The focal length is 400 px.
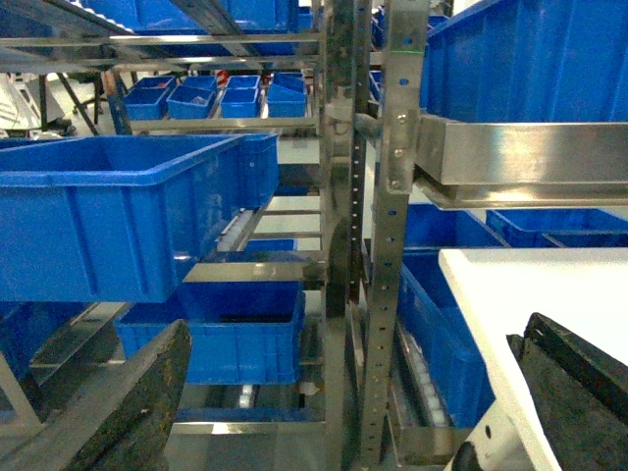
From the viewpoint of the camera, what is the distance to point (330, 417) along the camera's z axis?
0.845 meters

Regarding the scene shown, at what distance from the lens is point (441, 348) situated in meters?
0.771

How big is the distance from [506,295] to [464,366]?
0.243 metres

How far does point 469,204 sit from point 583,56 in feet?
0.648

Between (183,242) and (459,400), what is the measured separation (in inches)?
21.52

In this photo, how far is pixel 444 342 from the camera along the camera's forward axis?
746mm

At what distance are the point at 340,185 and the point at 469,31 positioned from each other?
0.989 ft

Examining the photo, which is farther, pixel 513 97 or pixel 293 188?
pixel 293 188

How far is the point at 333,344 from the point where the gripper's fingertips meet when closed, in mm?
671

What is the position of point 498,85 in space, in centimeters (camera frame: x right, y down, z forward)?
(21.8, -20.0, 49.5)

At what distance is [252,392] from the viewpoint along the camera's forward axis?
0.932 metres

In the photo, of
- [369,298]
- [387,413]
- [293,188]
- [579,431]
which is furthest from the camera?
[293,188]

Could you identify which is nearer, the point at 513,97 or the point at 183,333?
the point at 183,333

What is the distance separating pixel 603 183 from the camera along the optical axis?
48.5 centimetres

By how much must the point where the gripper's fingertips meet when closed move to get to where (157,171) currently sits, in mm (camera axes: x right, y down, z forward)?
(-199, -107, 348)

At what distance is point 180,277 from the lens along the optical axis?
1.792 ft

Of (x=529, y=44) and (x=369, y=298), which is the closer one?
(x=529, y=44)

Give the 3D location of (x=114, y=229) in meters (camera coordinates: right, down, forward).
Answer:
(-0.247, -0.019, 0.463)

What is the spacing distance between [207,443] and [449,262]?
915 millimetres

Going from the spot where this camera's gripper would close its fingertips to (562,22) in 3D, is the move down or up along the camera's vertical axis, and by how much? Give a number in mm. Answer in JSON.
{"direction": "up", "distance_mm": 258}

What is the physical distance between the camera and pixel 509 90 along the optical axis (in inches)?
18.16

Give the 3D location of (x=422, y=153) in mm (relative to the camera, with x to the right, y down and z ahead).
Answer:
(138, -129, 559)

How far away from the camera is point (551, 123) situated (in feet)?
1.445

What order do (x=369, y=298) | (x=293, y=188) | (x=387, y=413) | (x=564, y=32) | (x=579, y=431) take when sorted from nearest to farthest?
(x=579, y=431) < (x=564, y=32) < (x=369, y=298) < (x=387, y=413) < (x=293, y=188)

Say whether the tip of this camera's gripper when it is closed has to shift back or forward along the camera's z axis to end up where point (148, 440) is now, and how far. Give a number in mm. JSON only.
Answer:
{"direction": "back", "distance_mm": 21}

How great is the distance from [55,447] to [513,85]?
0.522 meters

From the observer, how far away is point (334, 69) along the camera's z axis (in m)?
0.509
